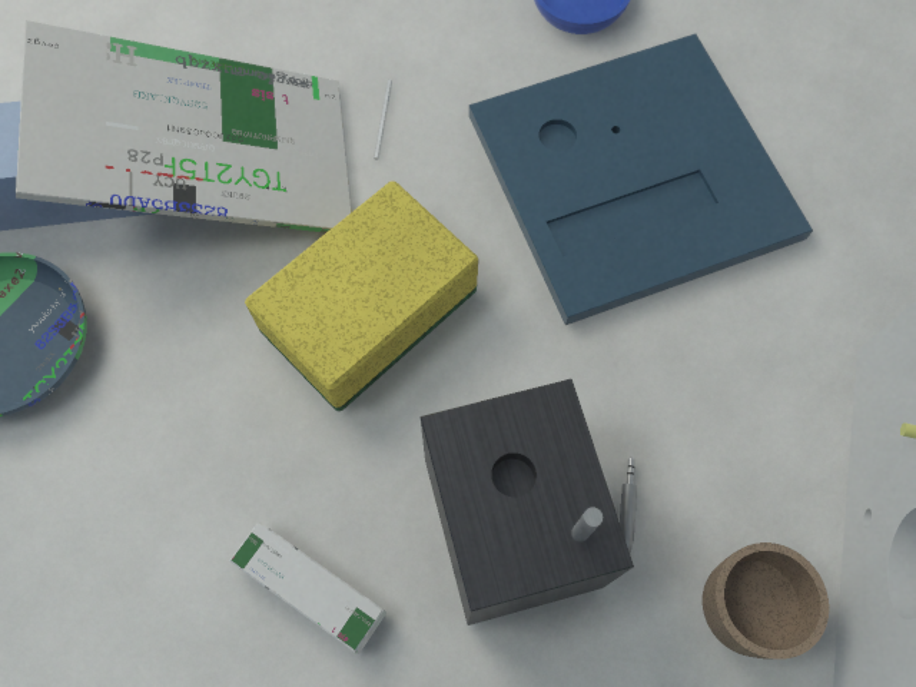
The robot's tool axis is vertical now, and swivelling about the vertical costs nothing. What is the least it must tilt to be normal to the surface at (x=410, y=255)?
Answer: About 0°
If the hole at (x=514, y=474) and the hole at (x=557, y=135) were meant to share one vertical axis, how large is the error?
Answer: About 8 in
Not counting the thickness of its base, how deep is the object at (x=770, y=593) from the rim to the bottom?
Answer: About 1 in
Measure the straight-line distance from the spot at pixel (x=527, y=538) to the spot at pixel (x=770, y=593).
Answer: About 6 in
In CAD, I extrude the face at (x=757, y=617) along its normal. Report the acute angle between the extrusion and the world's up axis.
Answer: About 0°
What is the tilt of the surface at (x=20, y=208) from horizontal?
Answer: About 90°
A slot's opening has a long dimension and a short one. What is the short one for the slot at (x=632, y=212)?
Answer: About 1 in
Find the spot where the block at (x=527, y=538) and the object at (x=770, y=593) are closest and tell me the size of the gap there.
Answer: About 2 in
